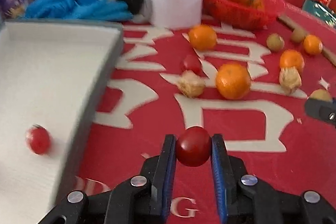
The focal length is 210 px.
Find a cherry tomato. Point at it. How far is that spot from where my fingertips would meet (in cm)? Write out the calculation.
Where the fingertips would meet: pixel (191, 143), depth ~ 13.1 cm
Cherry tomato: pixel (193, 150), depth ~ 10.3 cm
Ahead = object depth - fingertip depth = 10.3 - 13.1 = -2.8 cm
Right of the fingertips ~ 0.1 cm
Down from the fingertips ~ -0.3 cm
Straight-line distance = sqrt(ahead**2 + right**2 + down**2) = sqrt((-2.8)**2 + 0.1**2 + (-0.3)**2) = 2.8 cm
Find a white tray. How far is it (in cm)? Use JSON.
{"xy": [27, 73], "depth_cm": 19.7}
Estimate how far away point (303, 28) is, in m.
0.395
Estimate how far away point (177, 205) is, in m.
0.143
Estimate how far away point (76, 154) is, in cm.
13.7
